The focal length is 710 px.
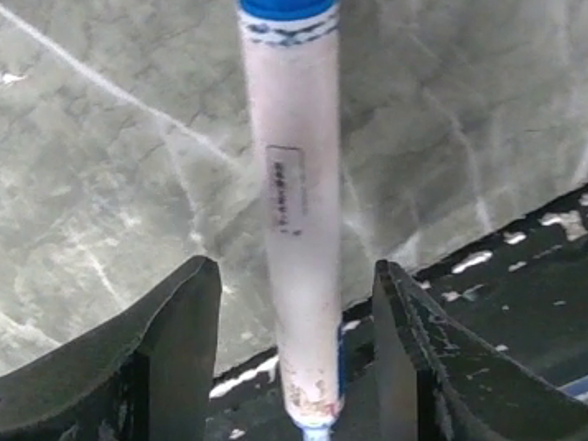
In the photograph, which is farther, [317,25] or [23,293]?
[23,293]

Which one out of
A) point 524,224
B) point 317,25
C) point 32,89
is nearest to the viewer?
point 317,25

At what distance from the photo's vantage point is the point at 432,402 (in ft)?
0.255

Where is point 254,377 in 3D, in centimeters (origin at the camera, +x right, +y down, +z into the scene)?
(-1.0, 4.1, 18.8)

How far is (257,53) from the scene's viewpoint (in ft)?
0.356

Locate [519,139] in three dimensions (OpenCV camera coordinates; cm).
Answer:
(4.4, -1.6, 13.7)

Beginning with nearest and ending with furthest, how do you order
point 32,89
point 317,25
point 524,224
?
point 317,25 → point 32,89 → point 524,224

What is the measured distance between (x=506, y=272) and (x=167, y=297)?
0.083 meters

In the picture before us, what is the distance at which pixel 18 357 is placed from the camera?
0.182 metres

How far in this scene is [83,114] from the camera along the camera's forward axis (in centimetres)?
13.2

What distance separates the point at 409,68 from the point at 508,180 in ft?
0.114

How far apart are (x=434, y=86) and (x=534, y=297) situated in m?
0.065

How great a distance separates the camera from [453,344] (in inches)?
3.79

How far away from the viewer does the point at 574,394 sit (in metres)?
0.190

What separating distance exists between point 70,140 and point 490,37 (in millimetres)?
80

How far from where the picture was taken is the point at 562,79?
127 millimetres

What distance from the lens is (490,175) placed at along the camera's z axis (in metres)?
0.143

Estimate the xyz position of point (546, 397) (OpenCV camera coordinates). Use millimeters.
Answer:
(28, 20, 78)

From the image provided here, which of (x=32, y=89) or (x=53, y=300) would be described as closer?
(x=32, y=89)

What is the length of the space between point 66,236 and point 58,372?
0.070m

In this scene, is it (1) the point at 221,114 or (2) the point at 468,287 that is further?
(2) the point at 468,287

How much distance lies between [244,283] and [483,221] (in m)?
0.055

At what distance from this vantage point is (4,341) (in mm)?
177
